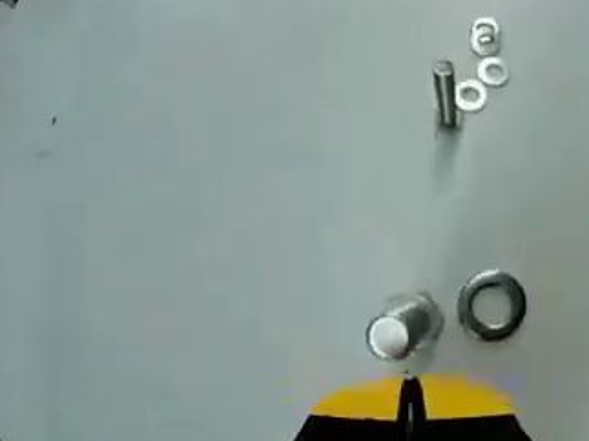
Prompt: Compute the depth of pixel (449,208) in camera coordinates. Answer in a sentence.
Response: Pixel (449,208) is at a depth of 20.2 centimetres.

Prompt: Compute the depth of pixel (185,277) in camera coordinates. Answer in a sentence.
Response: Pixel (185,277) is at a depth of 27.3 centimetres.

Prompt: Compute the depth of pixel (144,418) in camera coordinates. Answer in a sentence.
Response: Pixel (144,418) is at a depth of 28.2 centimetres.

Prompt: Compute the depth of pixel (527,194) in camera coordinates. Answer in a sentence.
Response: Pixel (527,194) is at a depth of 18.4 centimetres.

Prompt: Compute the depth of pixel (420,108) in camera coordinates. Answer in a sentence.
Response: Pixel (420,108) is at a depth of 21.7 centimetres.

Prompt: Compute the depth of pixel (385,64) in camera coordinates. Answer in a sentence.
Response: Pixel (385,64) is at a depth of 23.1 centimetres.

